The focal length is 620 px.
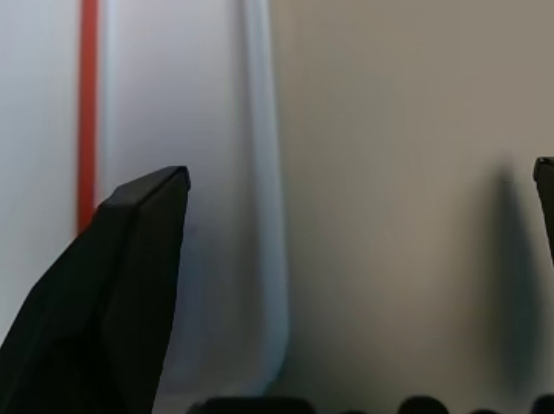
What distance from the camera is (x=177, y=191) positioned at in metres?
0.11

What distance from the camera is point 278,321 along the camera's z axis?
127mm

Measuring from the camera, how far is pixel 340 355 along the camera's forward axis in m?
0.12

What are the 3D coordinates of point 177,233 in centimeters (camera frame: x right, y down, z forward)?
(-1.8, 0.5, 11.4)

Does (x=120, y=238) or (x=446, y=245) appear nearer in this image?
(x=120, y=238)

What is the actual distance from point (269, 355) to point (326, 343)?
1.2 centimetres

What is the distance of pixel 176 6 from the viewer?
14.3 cm

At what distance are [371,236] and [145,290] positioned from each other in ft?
0.17

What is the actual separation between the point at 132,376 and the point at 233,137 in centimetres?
6.2

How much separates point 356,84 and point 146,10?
0.05m

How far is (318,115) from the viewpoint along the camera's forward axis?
0.13 m

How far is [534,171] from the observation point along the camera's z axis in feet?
0.38

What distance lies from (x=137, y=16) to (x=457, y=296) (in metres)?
0.10

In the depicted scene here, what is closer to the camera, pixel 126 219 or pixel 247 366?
pixel 126 219

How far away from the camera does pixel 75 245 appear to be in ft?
0.29

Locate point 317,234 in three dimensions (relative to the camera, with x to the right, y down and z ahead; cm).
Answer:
(0.8, 0.6, 12.7)

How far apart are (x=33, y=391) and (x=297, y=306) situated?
64 millimetres

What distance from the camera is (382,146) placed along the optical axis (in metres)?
0.13

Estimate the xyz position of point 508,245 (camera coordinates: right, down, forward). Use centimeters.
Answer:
(4.8, 0.8, 12.6)

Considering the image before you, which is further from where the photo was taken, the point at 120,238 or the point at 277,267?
the point at 277,267

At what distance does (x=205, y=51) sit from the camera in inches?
5.53
